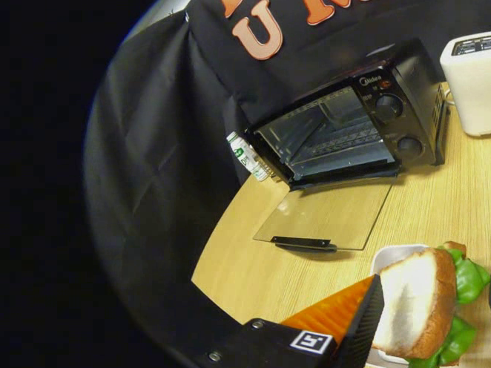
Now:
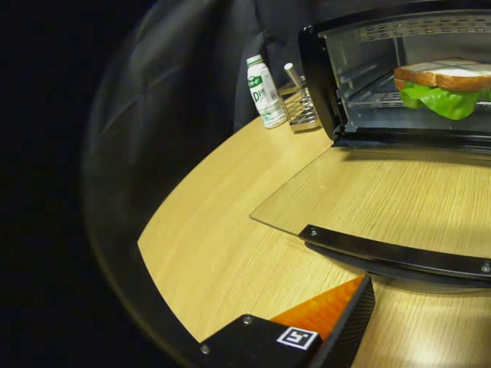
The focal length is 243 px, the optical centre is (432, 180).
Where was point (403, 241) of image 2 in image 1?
[323, 236]
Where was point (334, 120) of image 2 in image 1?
[286, 175]
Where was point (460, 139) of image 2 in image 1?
[347, 172]
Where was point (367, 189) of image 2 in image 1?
[310, 211]
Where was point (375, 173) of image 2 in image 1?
[314, 201]
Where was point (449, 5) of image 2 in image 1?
[298, 107]
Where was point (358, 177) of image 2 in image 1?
[308, 205]
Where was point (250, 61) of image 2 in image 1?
[229, 137]
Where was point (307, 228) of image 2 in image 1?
[273, 238]
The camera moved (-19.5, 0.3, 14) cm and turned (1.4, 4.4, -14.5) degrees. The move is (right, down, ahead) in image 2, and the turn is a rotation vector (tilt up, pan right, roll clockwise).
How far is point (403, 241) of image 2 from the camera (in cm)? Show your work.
Same point in image 1: (323, 236)
Lens distortion: too large to triangulate
Estimated depth ≈ 18.9 cm
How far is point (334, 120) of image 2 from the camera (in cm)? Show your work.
Same point in image 1: (286, 175)
Lens distortion: too large to triangulate
Estimated depth ≈ 25.7 cm
